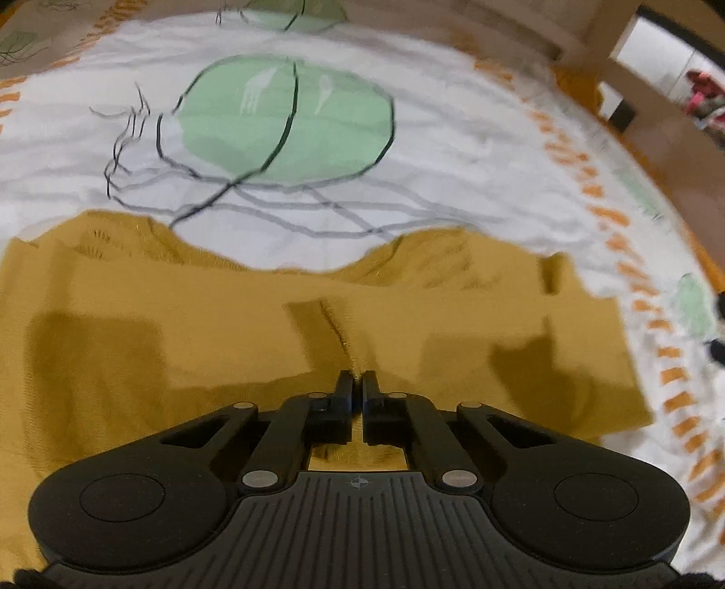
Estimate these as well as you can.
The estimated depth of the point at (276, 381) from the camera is 14.7 centimetres.
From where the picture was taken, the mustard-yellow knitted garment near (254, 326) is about 15.8 centimetres away.
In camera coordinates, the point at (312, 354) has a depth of 15.6 centimetres.
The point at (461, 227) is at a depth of 24.8 centimetres.
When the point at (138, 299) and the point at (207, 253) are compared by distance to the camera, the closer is the point at (138, 299).
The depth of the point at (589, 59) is 73.5 centimetres.
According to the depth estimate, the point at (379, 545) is 4.4 centimetres from the camera.
